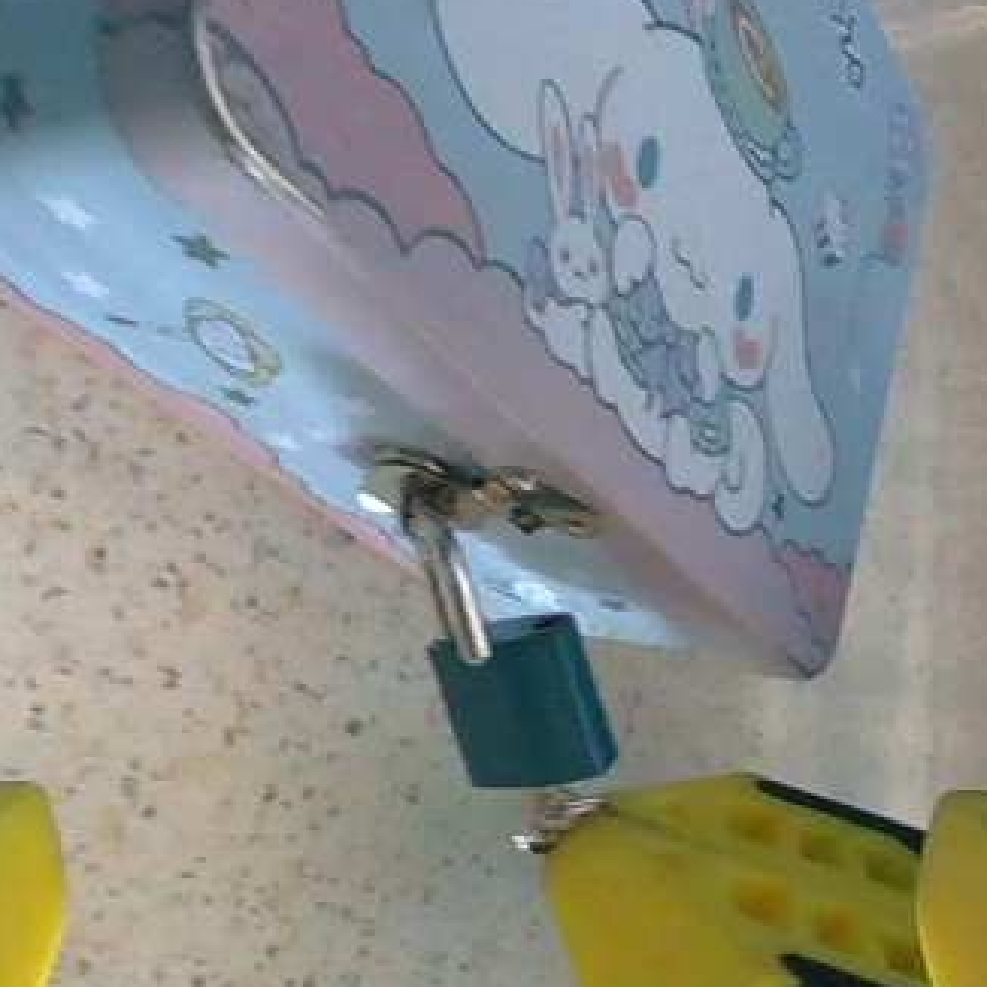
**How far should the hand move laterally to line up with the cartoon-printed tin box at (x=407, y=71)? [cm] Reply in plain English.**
The left-right offset of the cartoon-printed tin box at (x=407, y=71) with respect to the end effector is 0.9 cm to the left.

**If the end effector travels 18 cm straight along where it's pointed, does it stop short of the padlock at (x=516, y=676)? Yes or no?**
no

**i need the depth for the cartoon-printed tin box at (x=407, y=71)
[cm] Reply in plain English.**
From the lens, the cartoon-printed tin box at (x=407, y=71) is about 12.7 cm away.

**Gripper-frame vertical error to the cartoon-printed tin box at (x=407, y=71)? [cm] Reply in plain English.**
For the arm to point straight at the cartoon-printed tin box at (x=407, y=71), its up/down shift in the tool frame is 4.8 cm up.

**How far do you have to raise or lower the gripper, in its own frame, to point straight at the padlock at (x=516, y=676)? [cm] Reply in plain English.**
The TCP, moving up or down in gripper coordinates to center on the padlock at (x=516, y=676), needs to go 4.3 cm down.

